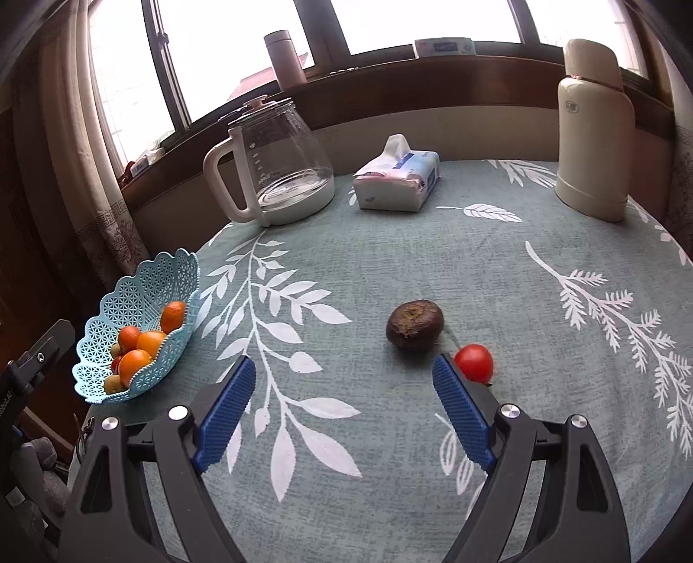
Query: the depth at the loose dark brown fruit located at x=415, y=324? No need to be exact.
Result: 0.17 meters.
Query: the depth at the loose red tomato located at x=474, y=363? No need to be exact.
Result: 0.14 meters.
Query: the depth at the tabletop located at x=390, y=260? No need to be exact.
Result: 0.26 meters.
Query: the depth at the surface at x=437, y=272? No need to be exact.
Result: 0.23 meters.
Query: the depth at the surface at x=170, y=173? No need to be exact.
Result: 0.64 meters.
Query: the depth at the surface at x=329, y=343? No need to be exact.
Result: 0.21 meters.
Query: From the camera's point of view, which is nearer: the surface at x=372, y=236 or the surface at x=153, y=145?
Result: The surface at x=372, y=236.
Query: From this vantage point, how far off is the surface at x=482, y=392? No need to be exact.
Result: 0.08 meters.
